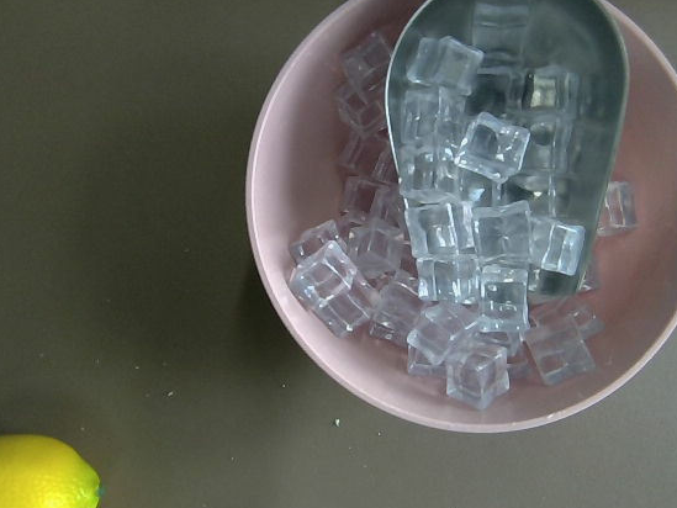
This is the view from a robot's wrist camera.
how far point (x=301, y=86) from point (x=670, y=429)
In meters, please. Approx. 0.290 meters
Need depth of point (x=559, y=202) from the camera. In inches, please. Approx. 10.0 inches
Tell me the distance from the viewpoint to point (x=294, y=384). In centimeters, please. Approx. 33.5 centimeters
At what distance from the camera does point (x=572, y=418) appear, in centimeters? Approx. 33.5 centimeters
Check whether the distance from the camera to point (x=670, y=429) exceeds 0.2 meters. Yes
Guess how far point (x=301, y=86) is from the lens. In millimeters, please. Approx. 261 millimeters
